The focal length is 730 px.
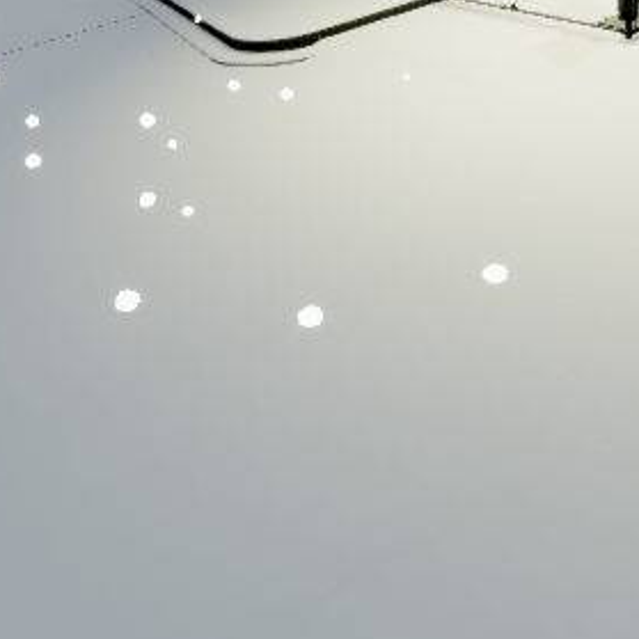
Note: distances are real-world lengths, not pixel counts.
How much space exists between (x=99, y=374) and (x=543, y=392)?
3058mm

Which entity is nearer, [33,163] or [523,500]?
[523,500]

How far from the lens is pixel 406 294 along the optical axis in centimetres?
558

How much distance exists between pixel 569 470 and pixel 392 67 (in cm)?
652

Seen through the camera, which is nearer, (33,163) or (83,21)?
(33,163)

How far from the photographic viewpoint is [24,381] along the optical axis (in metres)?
5.57

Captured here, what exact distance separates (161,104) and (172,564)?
706cm

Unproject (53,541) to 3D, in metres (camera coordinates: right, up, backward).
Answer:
(-1.50, -1.19, -4.45)

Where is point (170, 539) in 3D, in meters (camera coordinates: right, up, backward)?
(-0.82, -1.13, -4.32)

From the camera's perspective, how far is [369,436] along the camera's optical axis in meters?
4.63

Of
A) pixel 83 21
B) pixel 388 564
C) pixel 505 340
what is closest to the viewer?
pixel 388 564

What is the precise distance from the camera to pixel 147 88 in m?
10.3

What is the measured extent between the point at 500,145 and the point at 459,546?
14.3ft

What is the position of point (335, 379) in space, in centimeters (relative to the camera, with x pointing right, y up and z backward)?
(10, -34, -504)

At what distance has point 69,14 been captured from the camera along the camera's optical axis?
1522 centimetres

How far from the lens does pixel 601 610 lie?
12.0ft

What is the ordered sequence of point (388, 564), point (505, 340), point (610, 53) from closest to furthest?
point (388, 564), point (505, 340), point (610, 53)

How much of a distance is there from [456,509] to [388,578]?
1.70ft

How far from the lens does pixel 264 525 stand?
4.28 m

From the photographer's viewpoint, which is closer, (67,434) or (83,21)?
(67,434)

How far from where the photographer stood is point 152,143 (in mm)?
8671

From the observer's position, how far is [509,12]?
989cm

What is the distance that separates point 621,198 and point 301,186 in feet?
9.58
